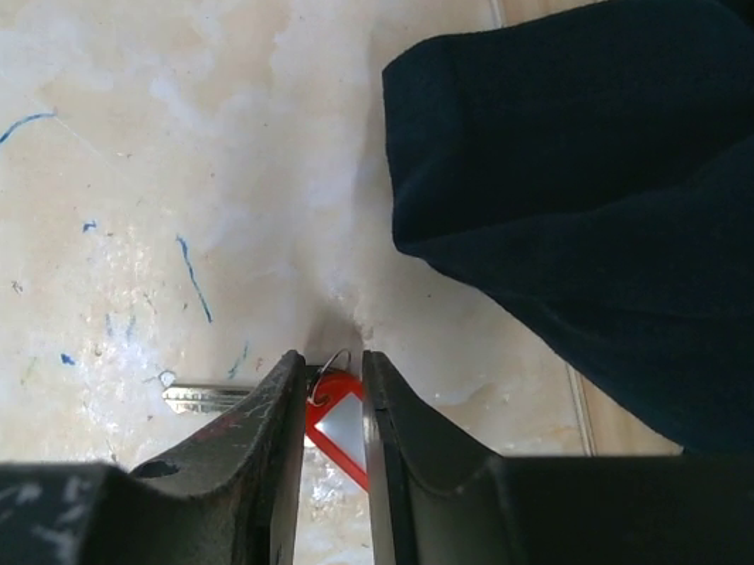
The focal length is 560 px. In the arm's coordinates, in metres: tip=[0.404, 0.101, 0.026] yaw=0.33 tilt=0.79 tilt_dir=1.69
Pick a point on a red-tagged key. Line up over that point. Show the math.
Red-tagged key: at (337, 424)
Where the gripper would land: (330, 351)
Error right in the picture ≈ 0.003 m
Error up in the picture ≈ -0.021 m
Picture right, in the arm's axes = (cos(yaw), sin(yaw)) = (cos(0.33), sin(0.33)) = (0.946, 0.324)
Picture up, in the arm's axes = (-sin(yaw), cos(yaw)) = (-0.324, 0.946)
Move = error right × picture right + error up × picture up = 0.003 × (0.946, 0.324) + (-0.021) × (-0.324, 0.946) = (0.010, -0.019) m
New position = tip + move = (0.404, 0.101) + (0.010, -0.019) = (0.414, 0.082) m
Length of the move = √(0.010² + (-0.019)²) = 0.021 m
Lined up already (within 0.02 m)? 0.021 ≥ 0.02, so no
